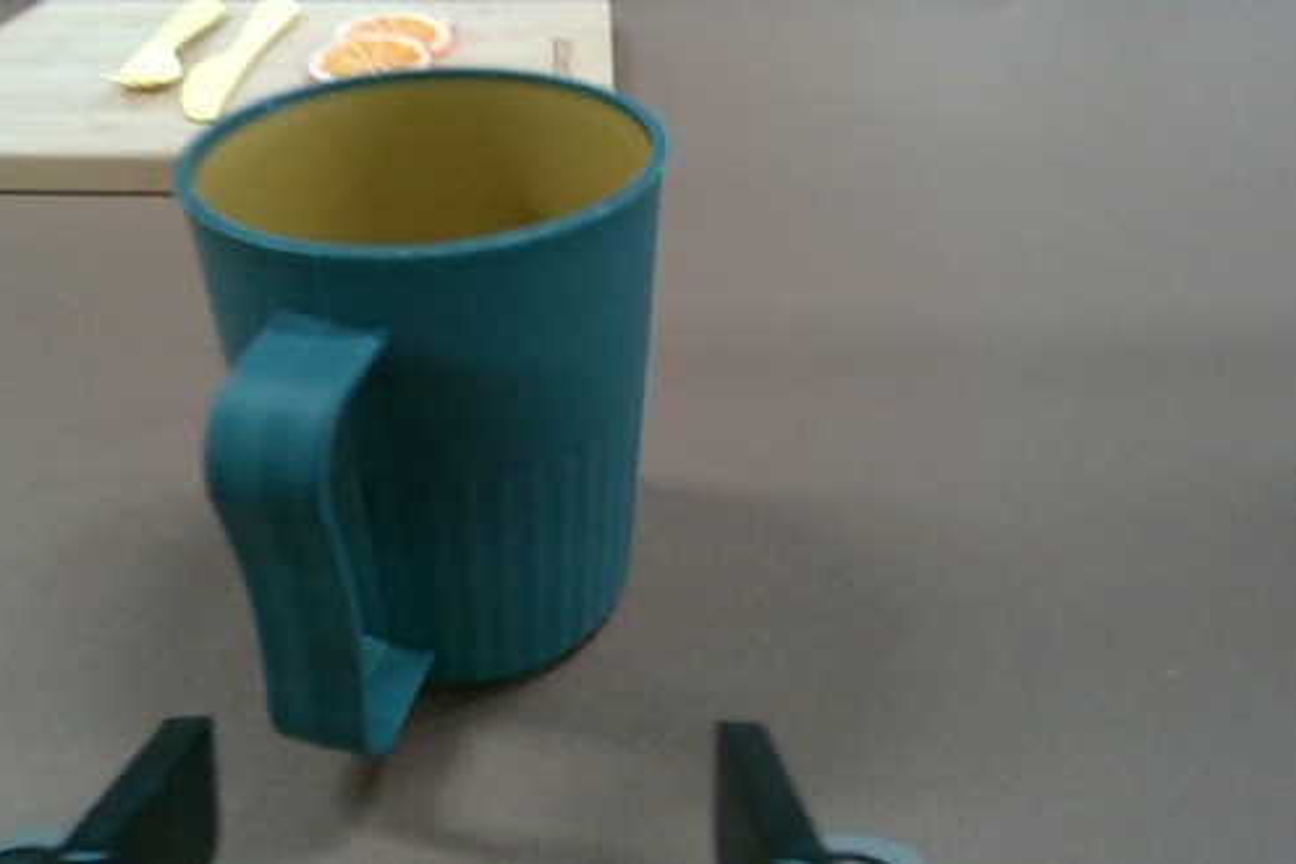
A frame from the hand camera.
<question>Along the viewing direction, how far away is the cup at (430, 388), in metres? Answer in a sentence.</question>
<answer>Relative to the camera, the cup at (430, 388) sits at a depth of 0.150 metres.</answer>
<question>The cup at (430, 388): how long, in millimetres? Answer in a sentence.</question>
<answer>The estimated length of the cup at (430, 388) is 118 millimetres.</answer>
